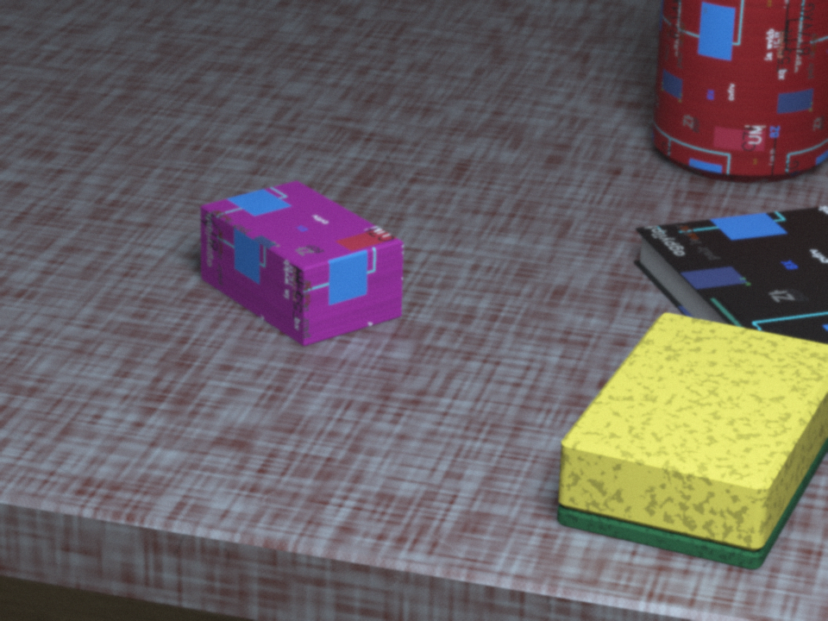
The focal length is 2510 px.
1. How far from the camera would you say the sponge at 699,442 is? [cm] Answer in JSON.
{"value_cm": 74.6}
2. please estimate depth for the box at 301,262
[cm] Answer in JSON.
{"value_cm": 85.2}
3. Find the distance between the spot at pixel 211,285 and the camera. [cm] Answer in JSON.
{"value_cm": 90.2}
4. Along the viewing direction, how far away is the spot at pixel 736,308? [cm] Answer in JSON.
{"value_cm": 86.5}
